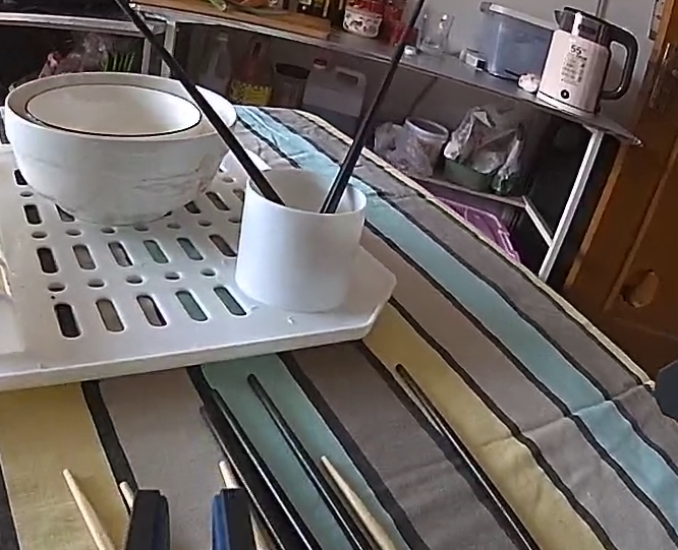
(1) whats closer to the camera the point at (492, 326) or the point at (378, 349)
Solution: point at (378, 349)
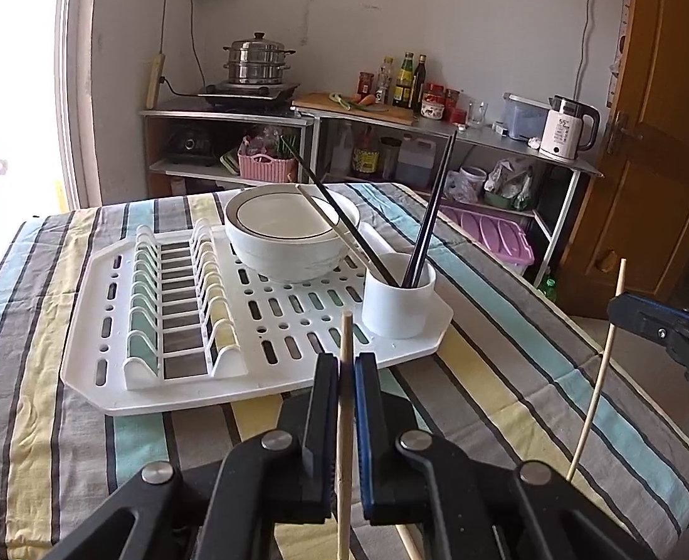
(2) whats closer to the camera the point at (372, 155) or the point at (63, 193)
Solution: point at (63, 193)
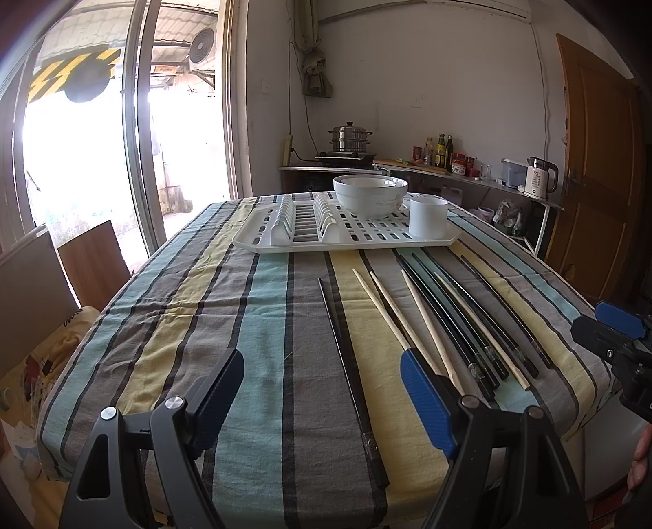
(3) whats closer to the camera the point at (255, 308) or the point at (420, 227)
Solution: point at (255, 308)
